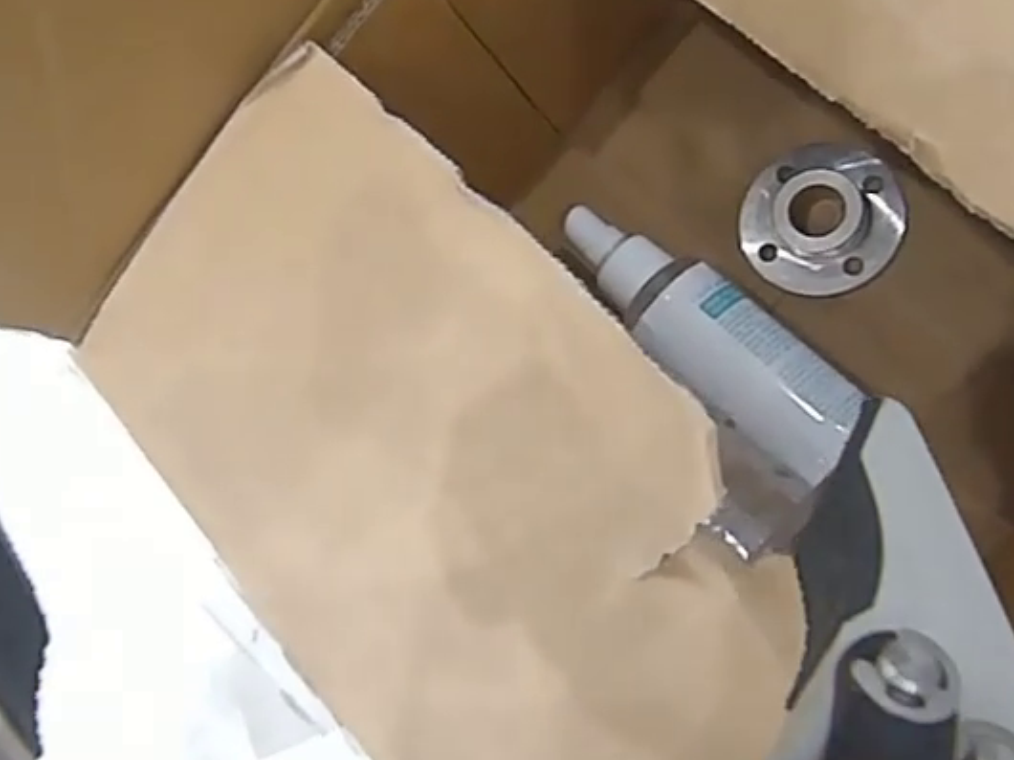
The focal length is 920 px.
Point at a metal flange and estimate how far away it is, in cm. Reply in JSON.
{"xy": [817, 217], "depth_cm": 34.2}
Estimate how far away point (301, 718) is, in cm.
41.2
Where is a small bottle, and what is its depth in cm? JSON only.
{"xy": [716, 328], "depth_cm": 31.9}
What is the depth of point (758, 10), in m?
0.247
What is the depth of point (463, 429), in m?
0.220
